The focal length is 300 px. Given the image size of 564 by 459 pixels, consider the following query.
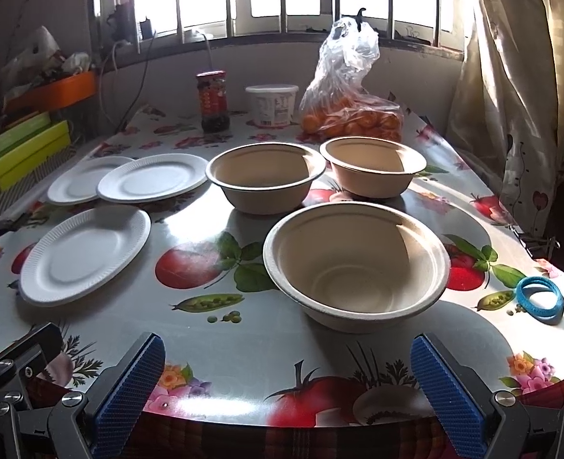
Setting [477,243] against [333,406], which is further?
[477,243]

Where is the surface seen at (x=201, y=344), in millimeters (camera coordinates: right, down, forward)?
(-57, 80, 193)

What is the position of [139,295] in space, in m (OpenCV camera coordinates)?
(-0.124, 0.055, 0.233)

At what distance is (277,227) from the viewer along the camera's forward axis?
22.8 cm

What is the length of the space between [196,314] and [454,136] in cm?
80.7

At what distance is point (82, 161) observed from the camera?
0.53 metres

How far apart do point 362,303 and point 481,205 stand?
26.2cm

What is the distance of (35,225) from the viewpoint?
13.88 inches

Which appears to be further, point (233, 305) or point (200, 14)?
point (200, 14)

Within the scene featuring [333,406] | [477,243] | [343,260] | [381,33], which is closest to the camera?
[333,406]

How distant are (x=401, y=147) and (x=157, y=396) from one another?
15.47 inches

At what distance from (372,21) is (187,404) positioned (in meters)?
0.92

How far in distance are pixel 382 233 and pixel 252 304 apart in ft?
0.41

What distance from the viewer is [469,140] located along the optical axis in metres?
0.69

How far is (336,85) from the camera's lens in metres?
0.53

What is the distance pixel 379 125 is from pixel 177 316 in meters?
0.47

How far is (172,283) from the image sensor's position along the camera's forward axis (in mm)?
245

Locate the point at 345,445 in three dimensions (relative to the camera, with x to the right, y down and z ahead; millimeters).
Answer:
(35, 118, 130)

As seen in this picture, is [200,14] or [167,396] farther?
[200,14]

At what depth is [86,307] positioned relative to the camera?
0.22 meters

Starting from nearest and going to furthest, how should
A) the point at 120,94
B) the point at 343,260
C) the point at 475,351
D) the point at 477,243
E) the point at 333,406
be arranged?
the point at 333,406 → the point at 475,351 → the point at 343,260 → the point at 477,243 → the point at 120,94

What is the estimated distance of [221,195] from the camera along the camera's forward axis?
37.5 cm

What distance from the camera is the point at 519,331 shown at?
6.90 inches
